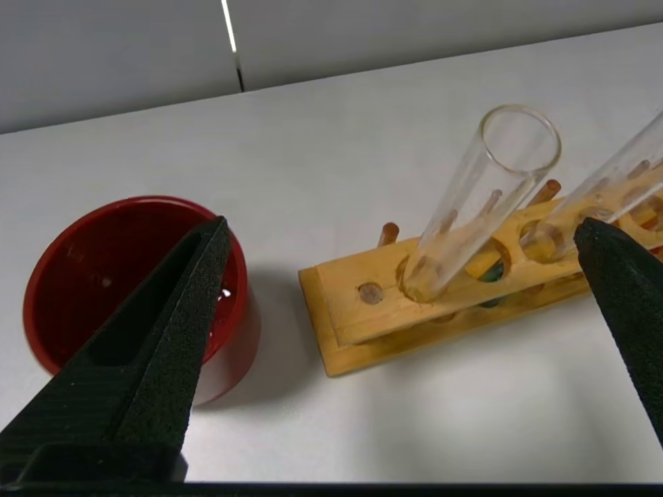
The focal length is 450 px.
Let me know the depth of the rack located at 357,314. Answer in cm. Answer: 17.6 centimeters
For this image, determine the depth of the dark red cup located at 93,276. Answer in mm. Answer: 205 millimeters
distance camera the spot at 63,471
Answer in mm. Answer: 63 millimeters
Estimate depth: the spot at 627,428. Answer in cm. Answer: 24.0 centimeters
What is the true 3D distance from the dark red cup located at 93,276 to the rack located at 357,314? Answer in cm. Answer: 12.0 centimeters
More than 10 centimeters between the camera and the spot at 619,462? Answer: yes
